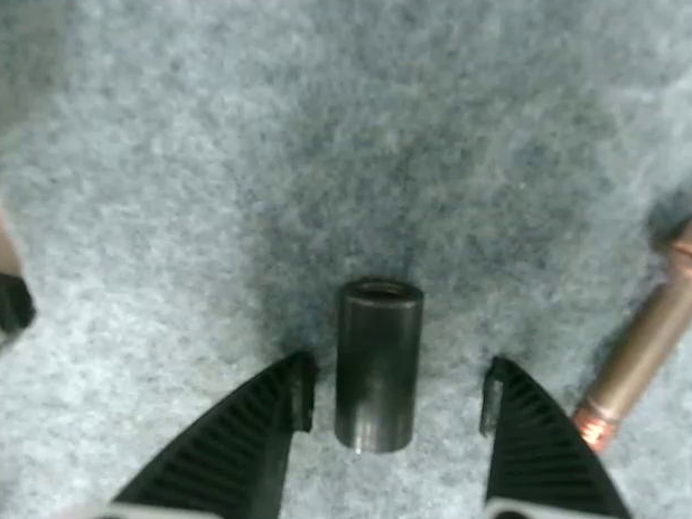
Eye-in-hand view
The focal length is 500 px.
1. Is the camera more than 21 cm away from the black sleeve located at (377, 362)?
no
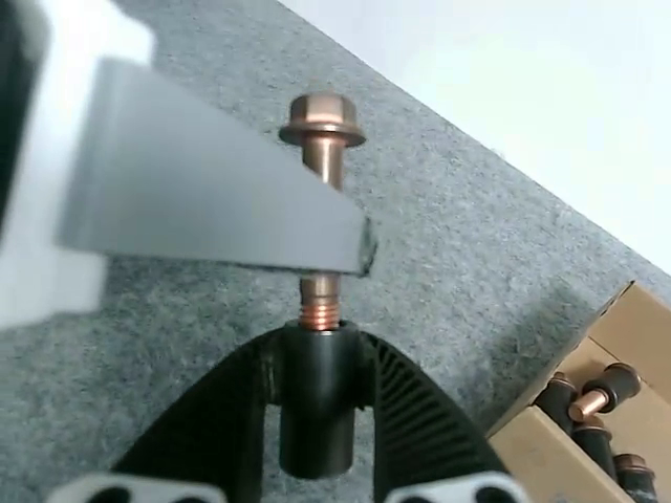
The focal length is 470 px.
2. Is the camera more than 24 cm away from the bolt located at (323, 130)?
no
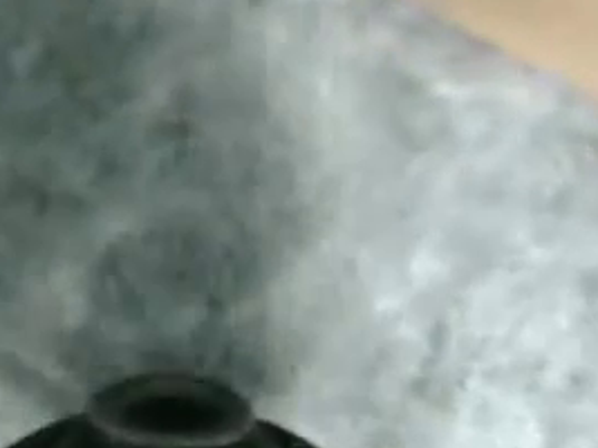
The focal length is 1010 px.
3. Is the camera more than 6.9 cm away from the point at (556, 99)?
yes
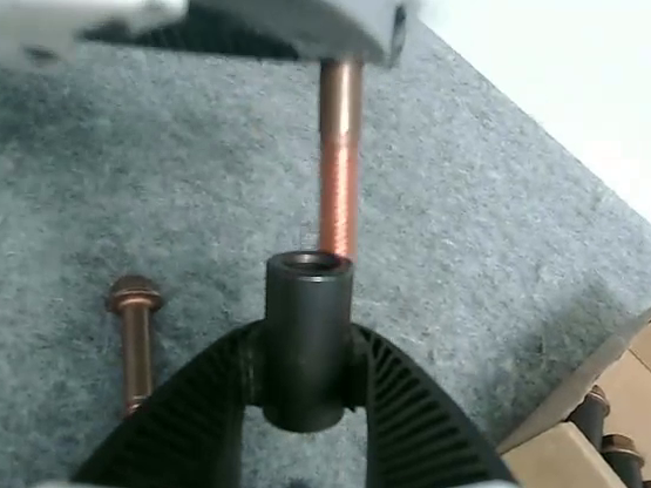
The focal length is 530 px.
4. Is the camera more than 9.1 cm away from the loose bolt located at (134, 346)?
yes
